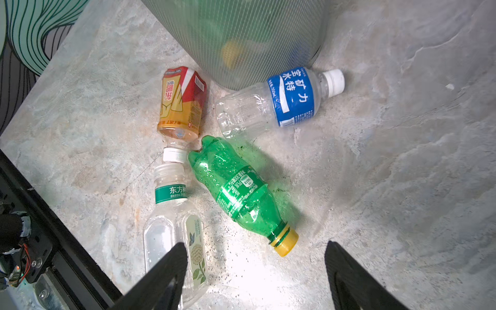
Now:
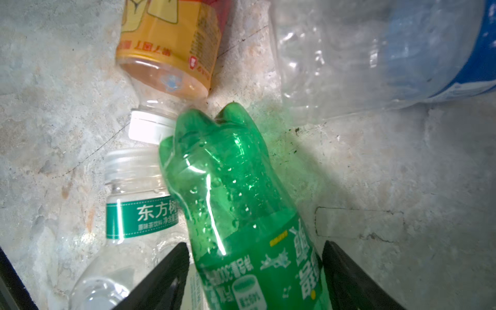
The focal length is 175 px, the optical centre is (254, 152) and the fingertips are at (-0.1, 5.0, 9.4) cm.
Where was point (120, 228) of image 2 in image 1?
[163, 197]
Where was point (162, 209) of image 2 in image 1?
[179, 189]
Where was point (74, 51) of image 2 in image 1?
[124, 124]
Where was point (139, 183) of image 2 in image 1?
[169, 178]
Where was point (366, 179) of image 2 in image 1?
[273, 164]
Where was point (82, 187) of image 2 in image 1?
[131, 197]
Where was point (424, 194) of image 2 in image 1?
[297, 166]
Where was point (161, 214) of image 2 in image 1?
[179, 191]
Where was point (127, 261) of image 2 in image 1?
[167, 209]
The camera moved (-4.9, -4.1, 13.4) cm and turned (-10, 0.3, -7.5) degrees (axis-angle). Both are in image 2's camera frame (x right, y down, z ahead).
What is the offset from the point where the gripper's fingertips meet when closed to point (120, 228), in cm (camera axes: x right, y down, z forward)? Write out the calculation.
Same point in image 1: (163, 197)
Lens distortion: small
With the camera's turn undone = (163, 197) rotated by (10, -0.3, 7.5) degrees = (161, 154)
Shift in y = 154 − 228 = -74 px
Pixels from centre = 154 − 152 = 2 px
Depth = (focal length × move down − pixels from centre × move ahead) ÷ shift = (175 × (-4.1) − 2 × 13.4) ÷ (-74) = (-717.5 − 26.8) ÷ (-74) = -744.3 ÷ (-74) = 10.1 cm
Right of the camera ≈ -7.8 cm
Down from the camera ≈ 4.1 cm
From the fingertips = (right, down, depth) − fingertips = (-7.8, 4.1, 10.1) − (-0.1, 5.0, 9.4) = (-7.7, -0.9, 0.7) cm
Would the fingertips close on that exact spot? no
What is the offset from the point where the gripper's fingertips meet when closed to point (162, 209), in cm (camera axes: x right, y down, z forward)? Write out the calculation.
Same point in image 1: (179, 189)
Lens distortion: small
With the camera's turn undone = (179, 189) rotated by (10, -0.3, 7.5) degrees = (177, 148)
Shift in y = 148 − 209 = -61 px
Pixels from centre = 148 − 152 = -4 px
Depth = (focal length × move down − pixels from centre × move ahead) ÷ shift = (175 × (-4.1) − (-4) × 13.4) ÷ (-61) = (-717.5 − (-53.6)) ÷ (-61) = -663.9 ÷ (-61) = 10.9 cm
Right of the camera ≈ -5.8 cm
Down from the camera ≈ 3.3 cm
From the fingertips = (right, down, depth) − fingertips = (-5.8, 3.3, 10.9) − (-0.1, 5.0, 9.4) = (-5.7, -1.7, 1.5) cm
Would the fingertips close on that exact spot? no
